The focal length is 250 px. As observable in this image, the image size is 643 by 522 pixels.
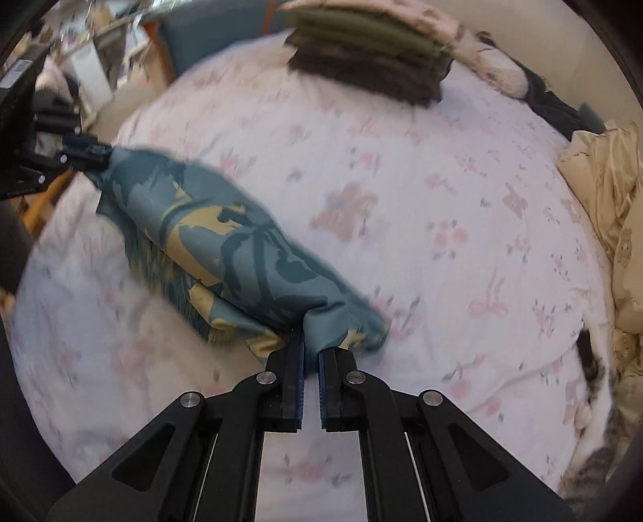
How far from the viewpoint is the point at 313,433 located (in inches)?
5.92

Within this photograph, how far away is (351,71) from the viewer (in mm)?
335

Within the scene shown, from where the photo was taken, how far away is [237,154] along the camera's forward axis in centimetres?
27.8

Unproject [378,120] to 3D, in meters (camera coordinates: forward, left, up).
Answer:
(0.318, -0.100, 0.222)

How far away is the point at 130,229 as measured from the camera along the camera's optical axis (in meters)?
0.151

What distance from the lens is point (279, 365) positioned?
0.281 ft

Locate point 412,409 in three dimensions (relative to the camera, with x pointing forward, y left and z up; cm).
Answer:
(6.4, -3.2, -4.5)

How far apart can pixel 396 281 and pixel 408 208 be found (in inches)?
3.47

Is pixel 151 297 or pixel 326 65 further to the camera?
pixel 326 65

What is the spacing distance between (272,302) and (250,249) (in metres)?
0.028

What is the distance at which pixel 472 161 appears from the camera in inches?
11.27

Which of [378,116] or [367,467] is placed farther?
[378,116]

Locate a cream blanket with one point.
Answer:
(607, 192)

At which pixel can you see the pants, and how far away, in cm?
(225,237), 11.6 cm

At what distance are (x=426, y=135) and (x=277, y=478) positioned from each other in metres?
0.446

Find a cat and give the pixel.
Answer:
(594, 465)

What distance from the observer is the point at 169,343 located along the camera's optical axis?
0.173 m

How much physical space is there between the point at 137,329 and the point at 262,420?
0.587 ft

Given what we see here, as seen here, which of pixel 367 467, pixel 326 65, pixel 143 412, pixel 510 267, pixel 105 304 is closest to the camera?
pixel 367 467

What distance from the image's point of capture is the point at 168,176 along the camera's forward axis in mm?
127
